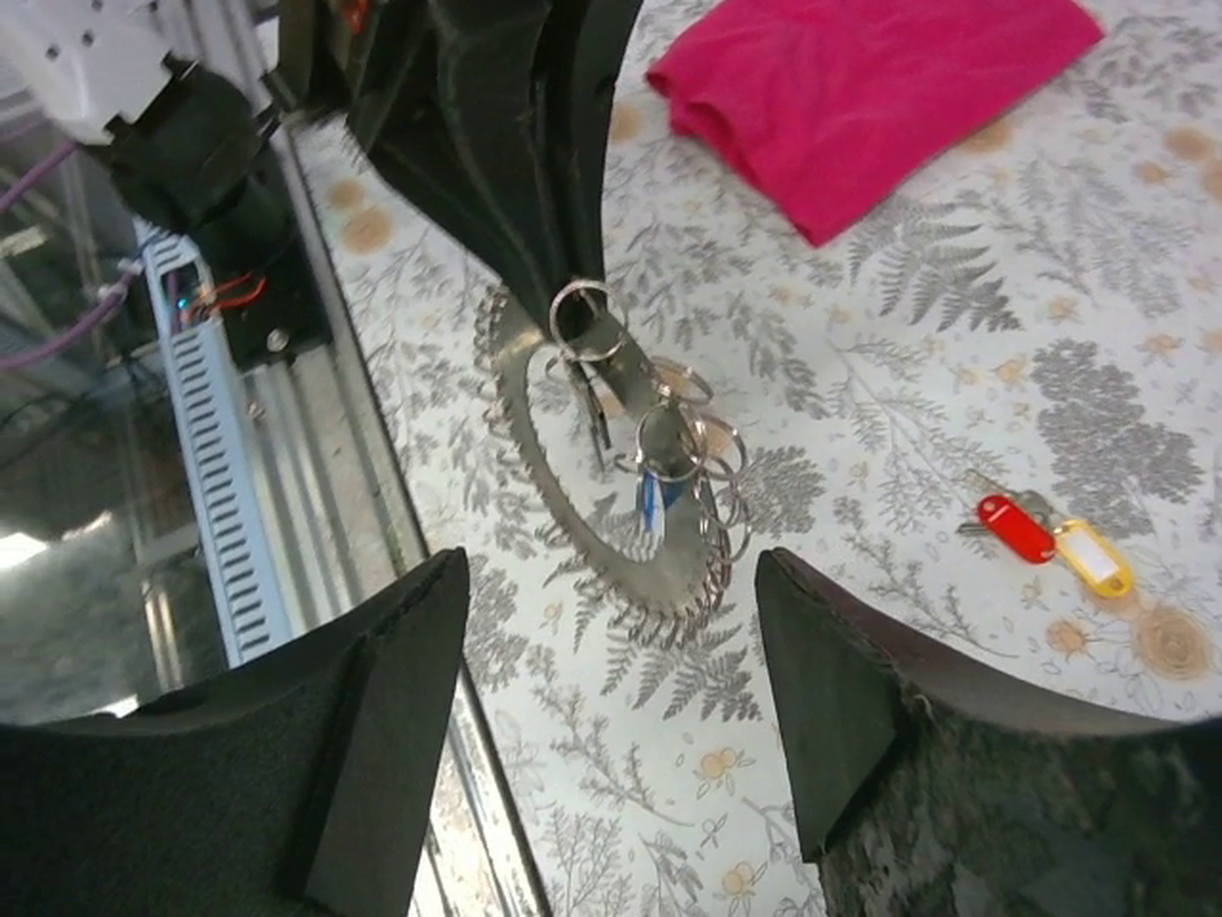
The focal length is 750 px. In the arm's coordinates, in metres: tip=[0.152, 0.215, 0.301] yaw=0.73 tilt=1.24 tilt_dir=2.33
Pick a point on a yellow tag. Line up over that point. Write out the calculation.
Yellow tag: at (1083, 549)
Spot straight below the gripper: (666, 684)
Gap right in the picture ≈ 0.240 m
Gap up in the picture ≈ 0.071 m
Picture right, in the arm's axes = (cos(yaw), sin(yaw)) = (cos(0.73), sin(0.73)) = (0.745, 0.667)
Picture up, in the arm's axes = (-sin(yaw), cos(yaw)) = (-0.667, 0.745)
Move = gap right × picture right + gap up × picture up = 0.240 × (0.745, 0.667) + 0.071 × (-0.667, 0.745) = (0.131, 0.213) m
Goal = tip + move = (0.152, 0.215) + (0.131, 0.213) = (0.283, 0.428) m
Length of the move = √(0.131² + 0.213²) = 0.250 m
Lined up to begin with (within 0.02 m)? 0.250 ≥ 0.02, so no
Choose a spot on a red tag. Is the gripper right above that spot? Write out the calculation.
Red tag: at (1016, 530)
Spot straight below the gripper: (666, 684)
Gap right in the picture ≈ 0.204 m
Gap up in the picture ≈ 0.084 m
Picture right, in the arm's axes = (cos(yaw), sin(yaw)) = (cos(0.73), sin(0.73)) = (0.745, 0.667)
Picture up, in the arm's axes = (-sin(yaw), cos(yaw)) = (-0.667, 0.745)
Move = gap right × picture right + gap up × picture up = 0.204 × (0.745, 0.667) + 0.084 × (-0.667, 0.745) = (0.096, 0.199) m
Goal = tip + move = (0.152, 0.215) + (0.096, 0.199) = (0.248, 0.414) m
Length of the move = √(0.096² + 0.199²) = 0.221 m
Lined up (within 0.02 m)? 0.221 ≥ 0.02, so no
